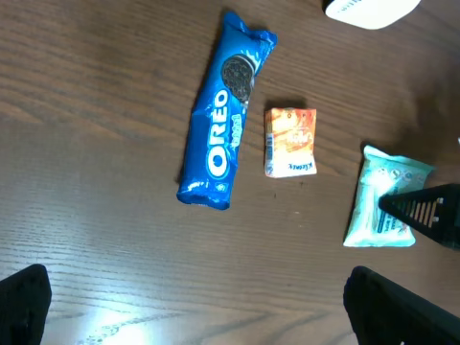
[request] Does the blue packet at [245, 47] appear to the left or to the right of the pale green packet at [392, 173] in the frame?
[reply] Left.
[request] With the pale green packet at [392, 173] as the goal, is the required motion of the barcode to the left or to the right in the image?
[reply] Right.
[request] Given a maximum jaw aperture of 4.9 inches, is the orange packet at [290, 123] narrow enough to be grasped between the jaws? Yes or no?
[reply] Yes.
